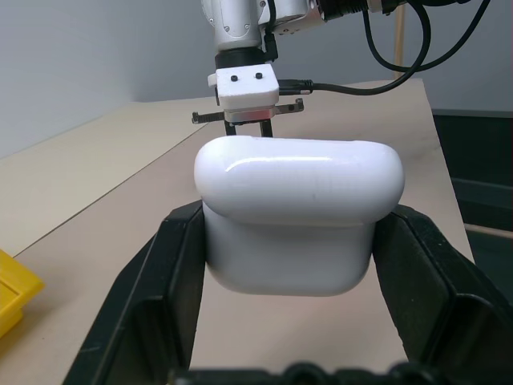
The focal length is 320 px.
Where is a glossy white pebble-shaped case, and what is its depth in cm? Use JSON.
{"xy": [292, 206], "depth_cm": 7.1}
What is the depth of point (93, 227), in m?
0.31
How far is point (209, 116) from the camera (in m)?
0.31
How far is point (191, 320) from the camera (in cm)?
7.4
